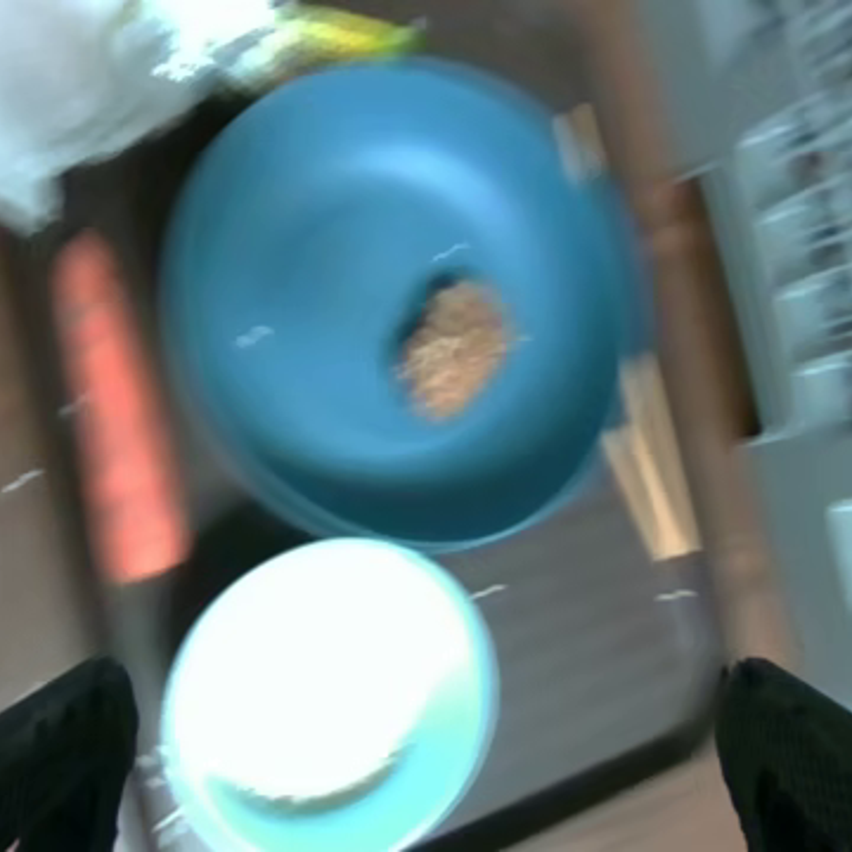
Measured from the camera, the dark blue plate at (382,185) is 0.353 meters away.
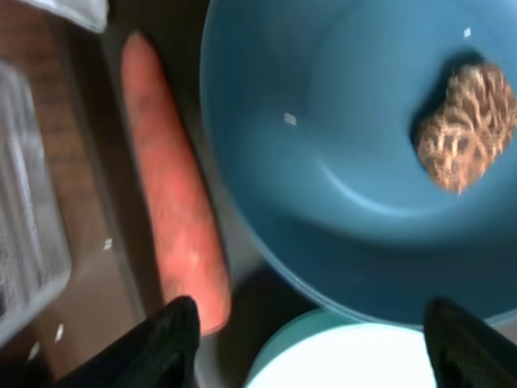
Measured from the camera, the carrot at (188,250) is 0.158 meters away.
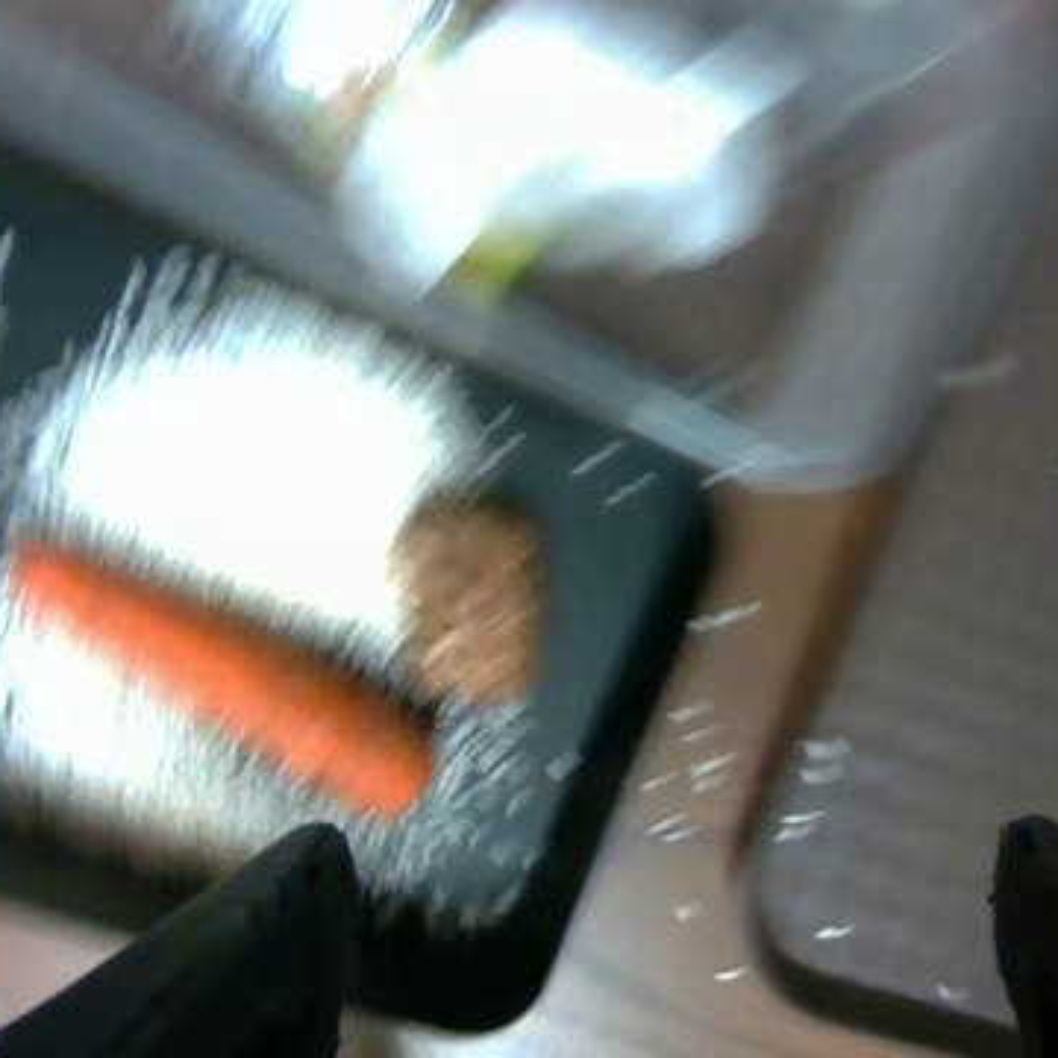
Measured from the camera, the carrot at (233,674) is 0.290 meters away.
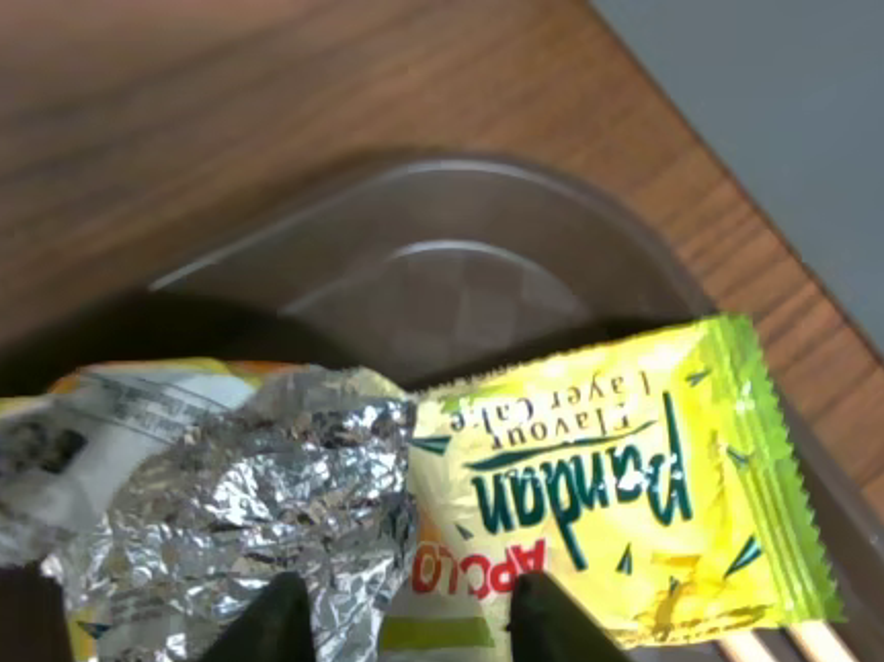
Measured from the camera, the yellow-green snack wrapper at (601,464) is 0.124 meters away.
